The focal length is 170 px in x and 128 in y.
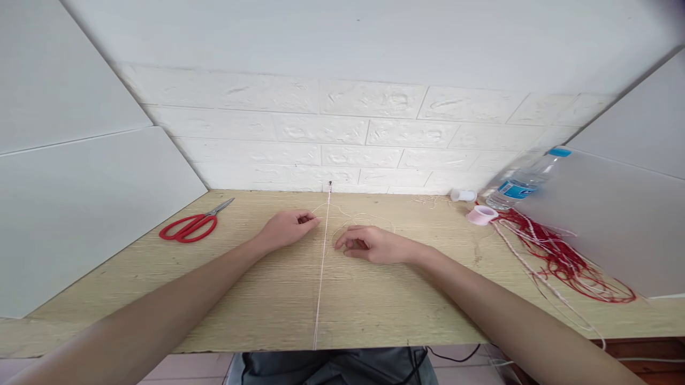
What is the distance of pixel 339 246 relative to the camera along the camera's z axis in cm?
32.9

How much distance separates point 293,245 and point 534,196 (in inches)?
24.81

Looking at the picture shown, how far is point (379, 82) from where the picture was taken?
297 mm

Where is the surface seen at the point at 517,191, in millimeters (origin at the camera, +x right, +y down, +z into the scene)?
(449, -3, 442)

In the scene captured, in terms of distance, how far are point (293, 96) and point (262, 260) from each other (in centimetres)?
40.4

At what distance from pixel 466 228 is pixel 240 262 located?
0.486m

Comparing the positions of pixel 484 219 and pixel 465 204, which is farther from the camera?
pixel 465 204

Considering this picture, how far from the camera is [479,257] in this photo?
0.346 metres

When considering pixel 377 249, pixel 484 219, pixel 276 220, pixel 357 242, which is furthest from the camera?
pixel 484 219

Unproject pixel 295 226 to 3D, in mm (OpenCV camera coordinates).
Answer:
(-95, 83, 313)

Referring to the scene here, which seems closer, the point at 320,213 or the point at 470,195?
the point at 320,213

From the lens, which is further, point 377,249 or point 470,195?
point 470,195

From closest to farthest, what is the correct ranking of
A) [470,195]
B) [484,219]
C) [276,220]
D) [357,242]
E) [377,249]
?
[377,249] → [276,220] → [357,242] → [484,219] → [470,195]

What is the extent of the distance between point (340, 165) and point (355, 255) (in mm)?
277

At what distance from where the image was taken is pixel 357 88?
0.991ft

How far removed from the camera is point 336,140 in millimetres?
382

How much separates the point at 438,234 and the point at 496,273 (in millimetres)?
127

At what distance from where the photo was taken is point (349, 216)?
41.8cm

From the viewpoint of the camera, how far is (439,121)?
14.11 inches

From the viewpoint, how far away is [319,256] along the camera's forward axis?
32.1 cm

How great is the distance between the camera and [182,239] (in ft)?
1.121

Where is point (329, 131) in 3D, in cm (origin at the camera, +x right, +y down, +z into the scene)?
(-3.6, -17.6, 36.5)

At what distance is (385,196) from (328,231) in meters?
0.233
